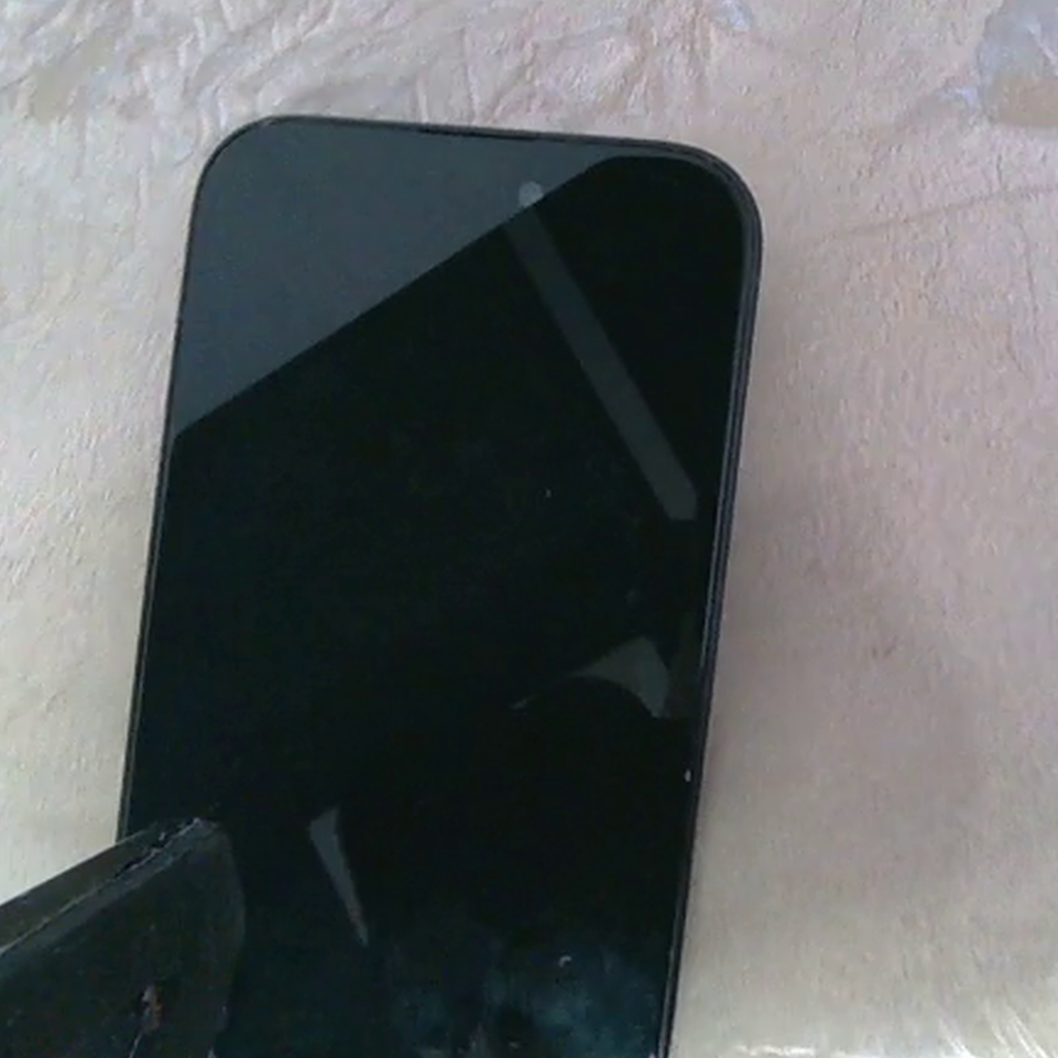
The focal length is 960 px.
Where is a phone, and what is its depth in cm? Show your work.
Position in the image: (464, 346)
Opposite edges: (146, 610), (711, 674)
Apparent span = sqrt((711 - 146)^2 + (674 - 610)^2) = 569 px
Physical span: about 7.0 cm
Depth = focal length * physical span / apparent span = 960 * 7.0 / 569 = 11.8 cm
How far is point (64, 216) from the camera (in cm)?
12.9
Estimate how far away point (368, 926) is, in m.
0.115
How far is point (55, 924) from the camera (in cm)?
7.2
